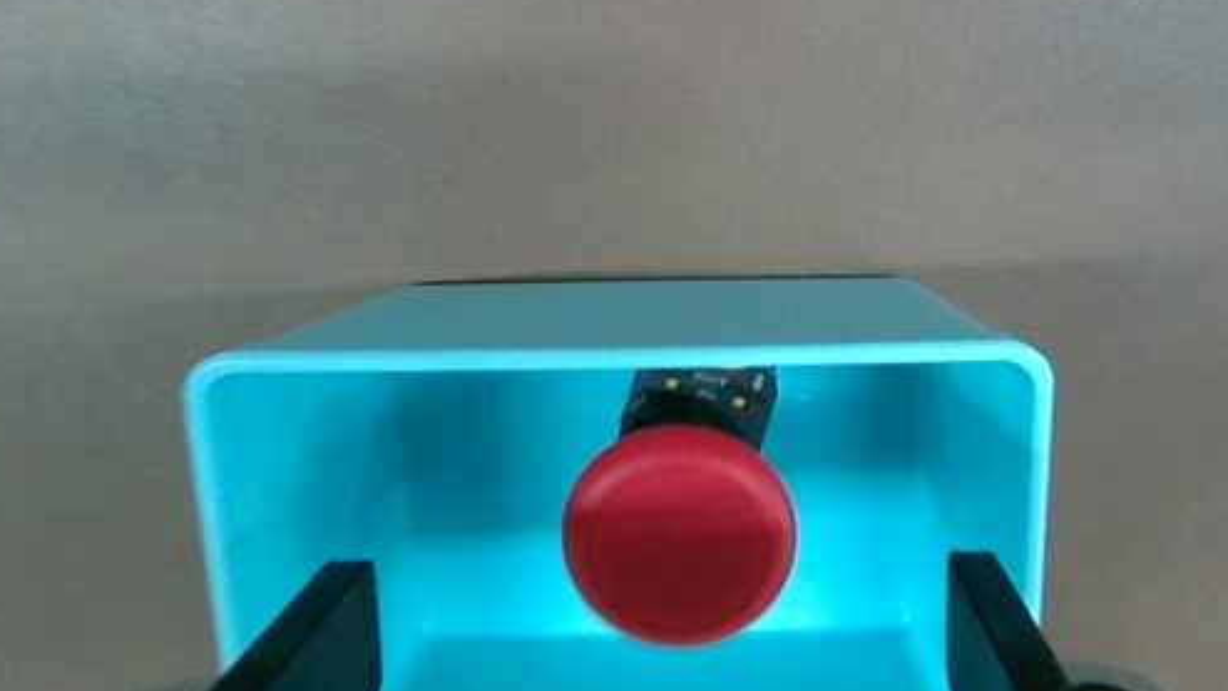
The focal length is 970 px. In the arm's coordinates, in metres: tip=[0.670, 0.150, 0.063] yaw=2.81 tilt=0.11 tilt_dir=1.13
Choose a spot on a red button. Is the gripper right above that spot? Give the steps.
Red button: pixel (682, 538)
Spot straight below the gripper: (668, 578)
Gap right in the image: about 0.004 m
Gap up in the image: about 0.016 m
Image right, in the arm's axes = (cos(yaw), sin(yaw)) = (cos(2.81), sin(2.81)) = (-0.946, 0.326)
Image up, in the arm's axes = (-sin(yaw), cos(yaw)) = (-0.326, -0.946)
Move = gap right * image right + gap up * image up = 0.004 * (-0.946, 0.326) + 0.016 * (-0.326, -0.946) = (-0.009, -0.014) m
Target = tip + move = (0.670, 0.150) + (-0.009, -0.014) = (0.661, 0.136) m
Length of the move = sqrt((-0.009)^2 + (-0.014)^2) = 0.017 m
Lined up (within 0.02 m)? 0.017 < 0.02, so yes
